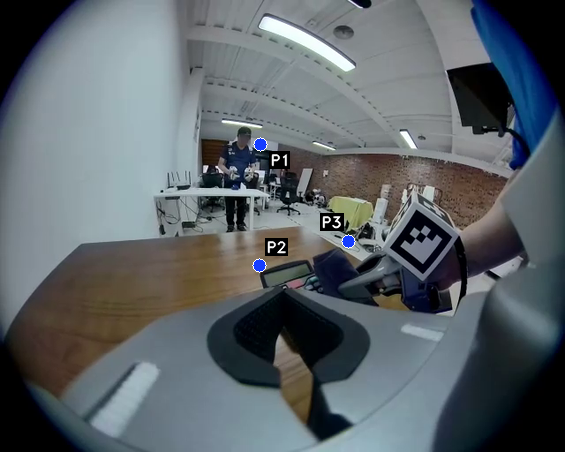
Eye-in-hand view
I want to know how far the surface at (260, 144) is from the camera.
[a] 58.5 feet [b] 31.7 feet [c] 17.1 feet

c

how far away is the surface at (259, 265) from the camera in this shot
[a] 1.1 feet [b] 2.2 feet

a

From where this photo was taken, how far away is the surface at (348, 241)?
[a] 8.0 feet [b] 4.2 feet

a

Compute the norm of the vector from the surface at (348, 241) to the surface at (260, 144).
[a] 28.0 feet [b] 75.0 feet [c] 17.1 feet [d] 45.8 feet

c

